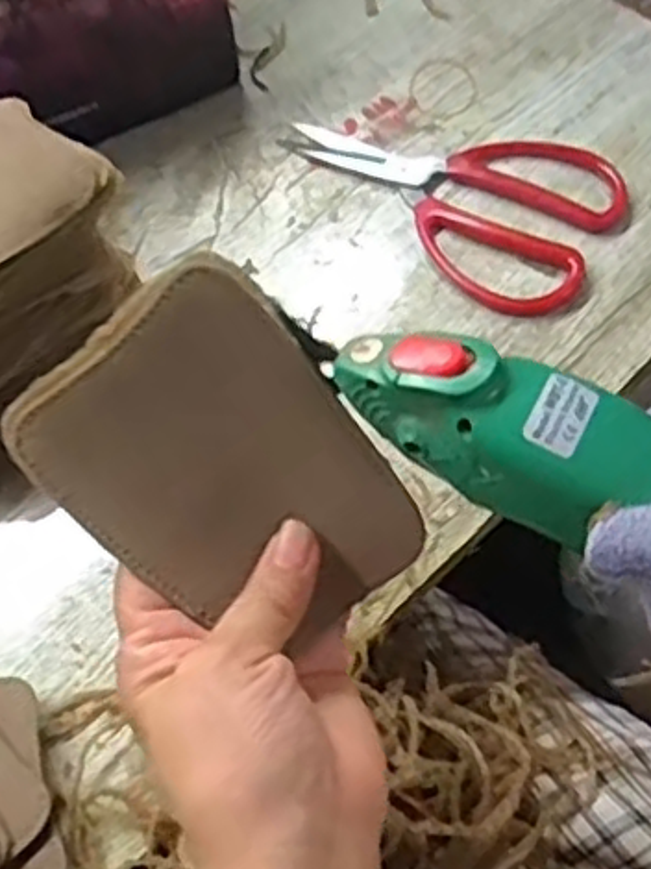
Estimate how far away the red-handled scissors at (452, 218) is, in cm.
55.8
